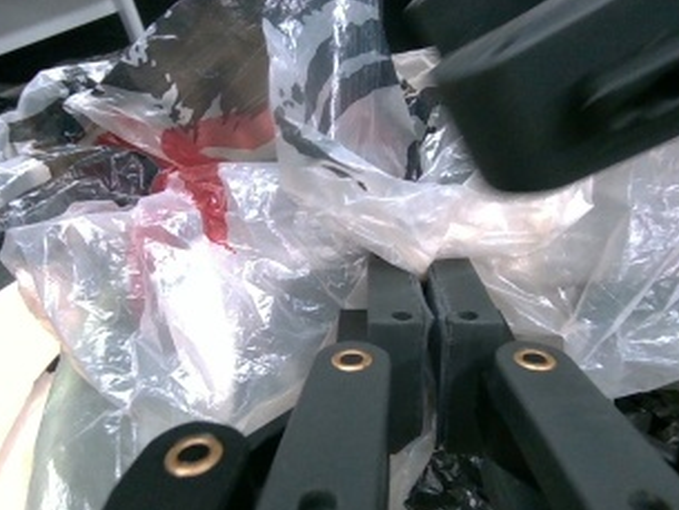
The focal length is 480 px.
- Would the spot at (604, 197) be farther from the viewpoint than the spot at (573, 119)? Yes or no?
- yes
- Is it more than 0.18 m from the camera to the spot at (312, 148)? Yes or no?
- no
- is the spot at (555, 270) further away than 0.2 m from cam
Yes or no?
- no
